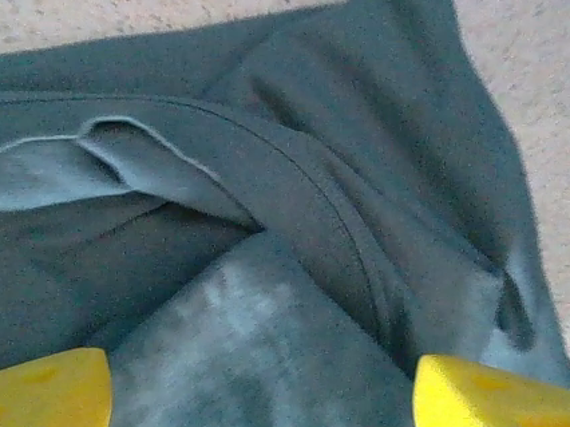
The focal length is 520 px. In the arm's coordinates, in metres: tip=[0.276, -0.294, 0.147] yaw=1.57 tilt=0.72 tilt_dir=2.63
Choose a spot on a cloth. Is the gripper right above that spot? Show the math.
Cloth: at (273, 209)
Spot straight below the gripper: (164, 329)
Offset right in the image ≈ 0.041 m
Offset up in the image ≈ 0.040 m
Image right, in the arm's axes = (cos(yaw), sin(yaw)) = (cos(1.57), sin(1.57)) = (0.001, 1.000)
Image up, in the arm's axes = (-sin(yaw), cos(yaw)) = (-1.000, 0.001)
Move = offset right × image right + offset up × image up = 0.041 × (0.001, 1.000) + 0.040 × (-1.000, 0.001) = (-0.040, 0.041) m
Goal = tip + move = (0.276, -0.294) + (-0.040, 0.041) = (0.236, -0.253) m
Distance to move = √((-0.040)² + 0.041²) = 0.057 m
Lined up (within 0.02 m)? 0.057 ≥ 0.02, so no
